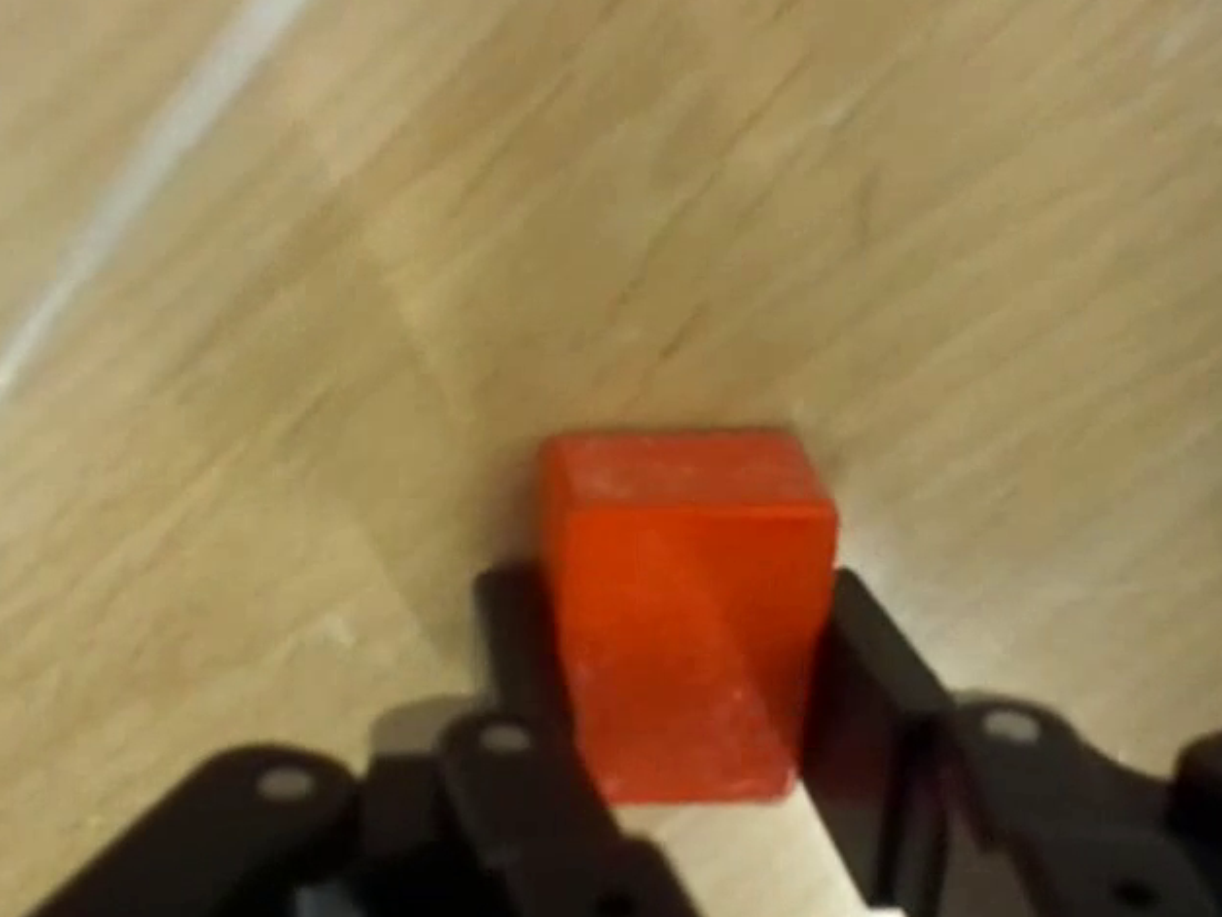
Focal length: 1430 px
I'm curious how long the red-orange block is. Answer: ~4.0cm
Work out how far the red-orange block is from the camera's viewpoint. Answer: ~14.6cm
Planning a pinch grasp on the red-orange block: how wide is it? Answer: ~2.8cm
